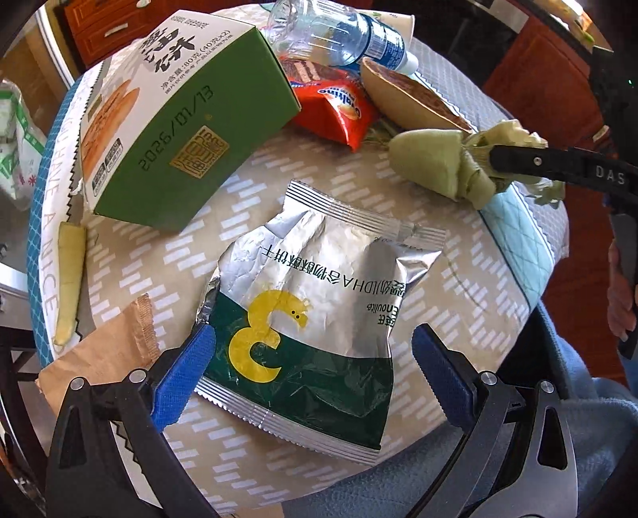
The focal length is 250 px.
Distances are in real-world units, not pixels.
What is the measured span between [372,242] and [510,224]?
146 mm

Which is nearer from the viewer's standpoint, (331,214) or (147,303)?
(147,303)

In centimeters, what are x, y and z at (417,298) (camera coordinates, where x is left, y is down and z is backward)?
(-6.2, 2.3, -13.2)

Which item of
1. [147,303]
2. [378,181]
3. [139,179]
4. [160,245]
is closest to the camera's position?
[139,179]

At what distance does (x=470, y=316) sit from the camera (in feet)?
0.434

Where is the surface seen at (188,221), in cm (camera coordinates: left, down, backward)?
(6.8, -2.1, -12.3)

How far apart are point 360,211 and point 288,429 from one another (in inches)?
4.99

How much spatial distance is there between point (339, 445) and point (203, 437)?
0.072m

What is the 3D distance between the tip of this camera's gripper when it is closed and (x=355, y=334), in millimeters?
26

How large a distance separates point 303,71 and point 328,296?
151 mm

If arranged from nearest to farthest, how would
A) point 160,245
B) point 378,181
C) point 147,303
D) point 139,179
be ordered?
point 139,179 → point 147,303 → point 160,245 → point 378,181

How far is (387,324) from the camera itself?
11.4 centimetres

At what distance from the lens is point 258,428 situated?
0.101 m

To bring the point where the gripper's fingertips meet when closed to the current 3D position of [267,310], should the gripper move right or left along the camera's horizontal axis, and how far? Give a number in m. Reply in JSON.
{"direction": "left", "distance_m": 0.021}

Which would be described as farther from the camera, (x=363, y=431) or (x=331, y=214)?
(x=331, y=214)

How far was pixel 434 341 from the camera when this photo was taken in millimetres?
89

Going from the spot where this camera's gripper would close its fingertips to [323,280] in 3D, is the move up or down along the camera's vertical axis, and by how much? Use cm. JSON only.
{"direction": "up", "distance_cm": 2.4}

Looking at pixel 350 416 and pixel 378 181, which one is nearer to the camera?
pixel 350 416

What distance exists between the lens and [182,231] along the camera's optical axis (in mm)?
126

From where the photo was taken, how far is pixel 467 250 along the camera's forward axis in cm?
14.7

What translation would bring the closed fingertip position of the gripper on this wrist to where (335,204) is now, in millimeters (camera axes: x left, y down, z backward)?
(-14, -67, -11)

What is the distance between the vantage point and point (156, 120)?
6.3 cm

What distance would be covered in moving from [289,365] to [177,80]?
131 mm

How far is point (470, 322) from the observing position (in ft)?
0.429

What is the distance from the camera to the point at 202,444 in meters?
0.094

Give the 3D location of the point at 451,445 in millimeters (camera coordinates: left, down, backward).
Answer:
(-89, 119, -103)

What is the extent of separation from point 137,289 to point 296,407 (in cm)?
10.7
